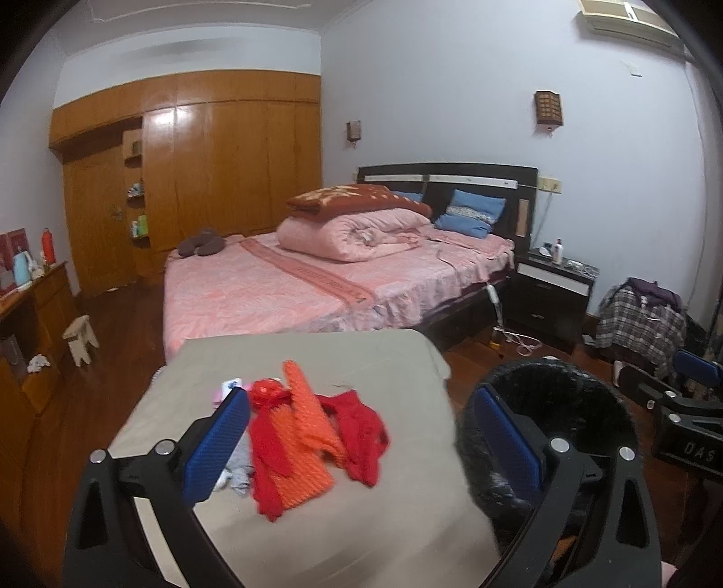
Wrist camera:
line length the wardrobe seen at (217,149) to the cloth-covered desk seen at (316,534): 3.4 m
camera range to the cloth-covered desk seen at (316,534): 0.2 m
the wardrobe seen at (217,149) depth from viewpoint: 2.5 m
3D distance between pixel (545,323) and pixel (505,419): 1.6 m
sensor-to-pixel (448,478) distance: 0.3 m
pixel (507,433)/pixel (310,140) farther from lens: pixel (310,140)
